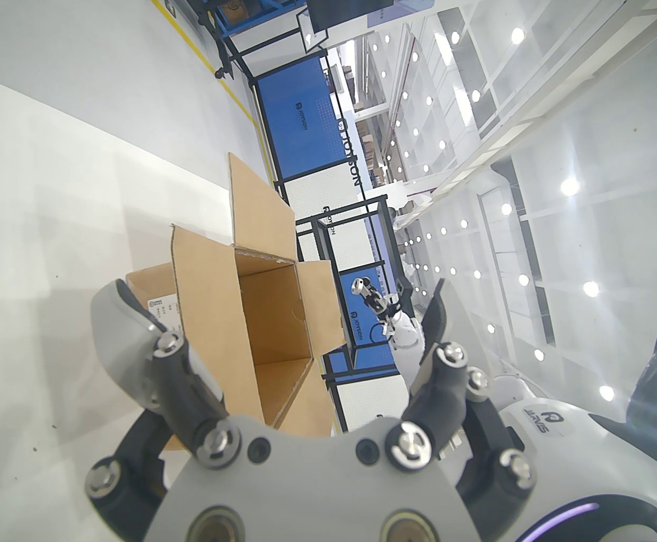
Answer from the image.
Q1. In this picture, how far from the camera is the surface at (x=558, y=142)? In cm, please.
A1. 363.3 centimetres

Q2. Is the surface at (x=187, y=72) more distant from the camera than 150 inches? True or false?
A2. False

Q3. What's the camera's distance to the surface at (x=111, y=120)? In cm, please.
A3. 100.6 centimetres

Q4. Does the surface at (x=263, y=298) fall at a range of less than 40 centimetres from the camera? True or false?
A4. False

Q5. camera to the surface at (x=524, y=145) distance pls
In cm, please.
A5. 414.1 centimetres

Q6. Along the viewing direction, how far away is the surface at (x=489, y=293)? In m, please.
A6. 5.293 metres

